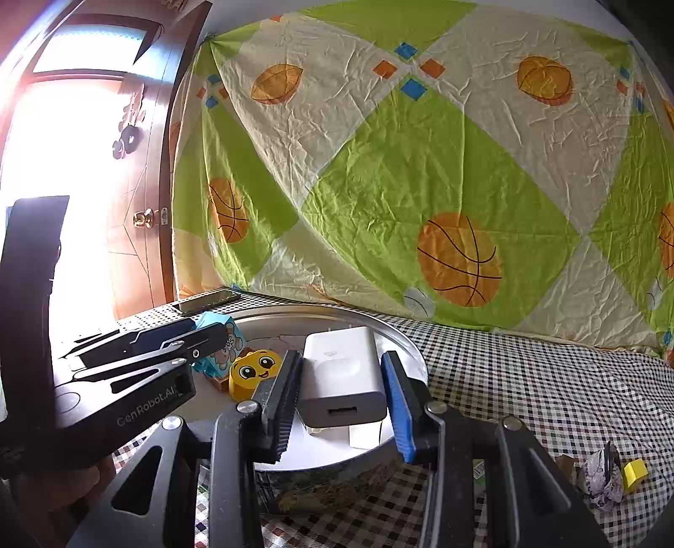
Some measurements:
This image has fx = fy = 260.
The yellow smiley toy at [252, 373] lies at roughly 0.240 m from the camera.
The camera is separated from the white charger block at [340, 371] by 0.107 m.
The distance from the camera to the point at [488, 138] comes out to 0.325 m.
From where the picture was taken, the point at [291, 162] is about 0.473 m away.
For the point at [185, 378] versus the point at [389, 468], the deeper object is the point at [389, 468].
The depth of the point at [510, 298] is 0.381 m.
